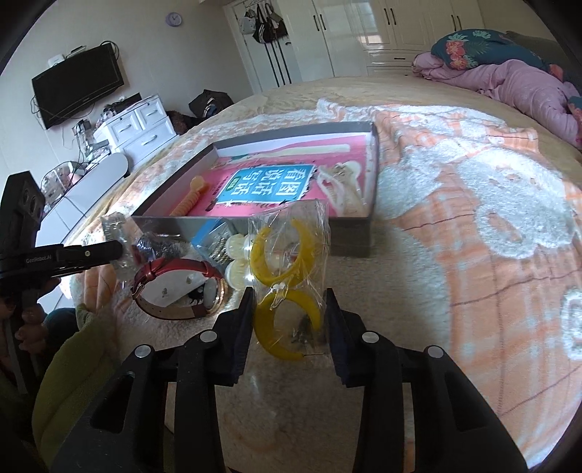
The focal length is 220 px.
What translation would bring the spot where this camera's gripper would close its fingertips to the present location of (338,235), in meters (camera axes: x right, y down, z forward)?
(0.034, -0.039, 0.029)

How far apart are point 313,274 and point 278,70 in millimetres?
3583

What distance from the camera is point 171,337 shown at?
15.0 cm

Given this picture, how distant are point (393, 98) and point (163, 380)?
0.792 metres

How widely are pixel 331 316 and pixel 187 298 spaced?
141 millimetres

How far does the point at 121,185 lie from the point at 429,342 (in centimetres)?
82.7

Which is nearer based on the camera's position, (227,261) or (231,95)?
(227,261)

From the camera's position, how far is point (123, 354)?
0.144 m

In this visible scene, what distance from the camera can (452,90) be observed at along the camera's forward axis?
645 mm

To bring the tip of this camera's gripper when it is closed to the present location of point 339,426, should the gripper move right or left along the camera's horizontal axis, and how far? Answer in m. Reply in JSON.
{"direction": "right", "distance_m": 0.025}

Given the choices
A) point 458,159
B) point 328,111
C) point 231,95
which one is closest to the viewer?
point 458,159

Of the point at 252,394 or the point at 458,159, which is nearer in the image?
the point at 252,394

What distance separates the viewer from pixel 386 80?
0.936 metres

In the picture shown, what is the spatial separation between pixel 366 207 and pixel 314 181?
95 mm

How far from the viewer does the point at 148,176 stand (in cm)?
50.6

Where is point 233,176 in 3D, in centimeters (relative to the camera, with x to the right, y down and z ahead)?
(-8.3, -9.4, 31.8)

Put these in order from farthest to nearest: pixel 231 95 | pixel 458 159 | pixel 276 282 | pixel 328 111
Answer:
pixel 231 95 → pixel 328 111 → pixel 458 159 → pixel 276 282

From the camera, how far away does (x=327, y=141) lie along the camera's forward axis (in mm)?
323

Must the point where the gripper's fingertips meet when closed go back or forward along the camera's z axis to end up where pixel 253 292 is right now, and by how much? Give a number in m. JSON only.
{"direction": "back", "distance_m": 0.023}

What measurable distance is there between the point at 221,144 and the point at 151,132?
143.1 centimetres

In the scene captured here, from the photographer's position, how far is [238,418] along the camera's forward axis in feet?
0.329

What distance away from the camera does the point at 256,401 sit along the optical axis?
0.105m

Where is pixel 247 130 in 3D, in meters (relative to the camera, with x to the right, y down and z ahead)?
(-0.112, -0.292, 0.540)

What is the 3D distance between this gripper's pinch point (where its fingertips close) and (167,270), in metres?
0.086

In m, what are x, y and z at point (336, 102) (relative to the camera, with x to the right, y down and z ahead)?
(0.148, -0.430, 0.596)

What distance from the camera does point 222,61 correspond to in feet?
7.241

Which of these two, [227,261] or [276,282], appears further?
[227,261]
